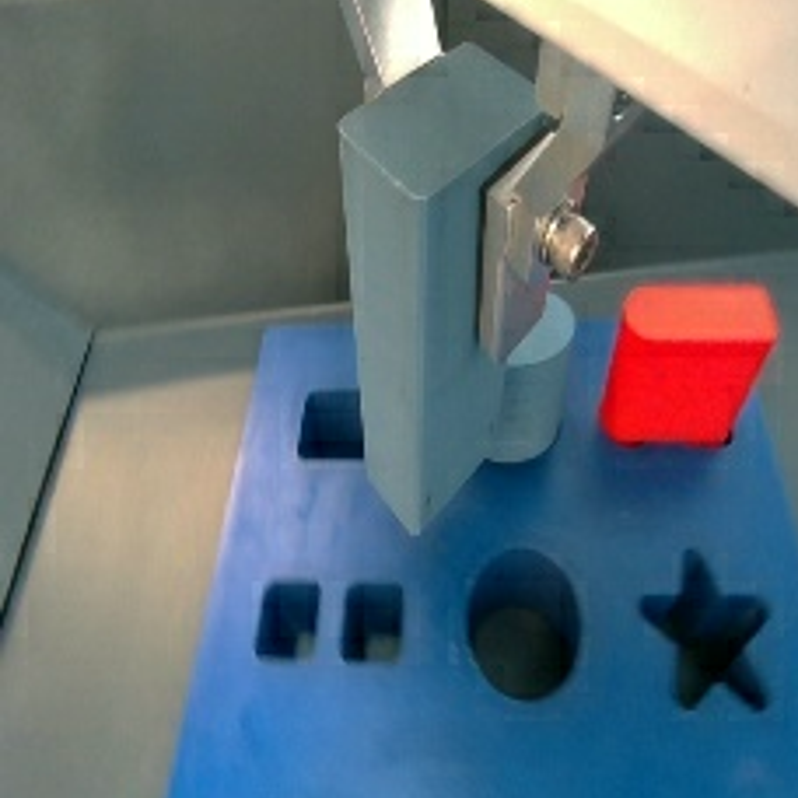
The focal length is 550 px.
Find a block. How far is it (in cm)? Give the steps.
Location: (687, 358)
Opposite edges: (614, 364), (761, 364)
Apparent span = 761 − 614 = 147 px
True span ≈ 5.2 cm
Distance from the camera = focal length × true span ÷ apparent span = 550 × 5.2 ÷ 147 = 19.5 cm
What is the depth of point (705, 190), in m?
0.32
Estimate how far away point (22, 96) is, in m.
0.28
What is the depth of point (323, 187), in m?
0.31
